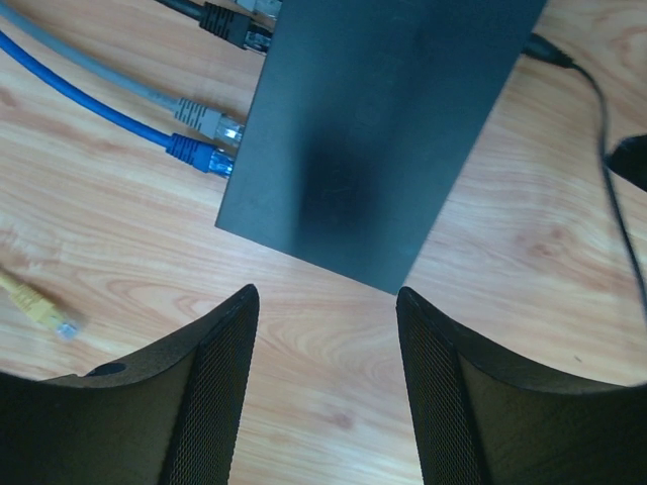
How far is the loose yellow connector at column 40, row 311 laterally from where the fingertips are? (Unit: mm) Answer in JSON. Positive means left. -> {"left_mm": 173}
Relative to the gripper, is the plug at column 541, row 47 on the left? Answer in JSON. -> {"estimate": false}
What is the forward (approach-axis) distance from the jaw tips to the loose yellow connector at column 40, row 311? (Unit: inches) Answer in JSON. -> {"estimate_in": 1.6}
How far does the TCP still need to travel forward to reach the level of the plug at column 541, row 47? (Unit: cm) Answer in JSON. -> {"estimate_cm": 9.2}
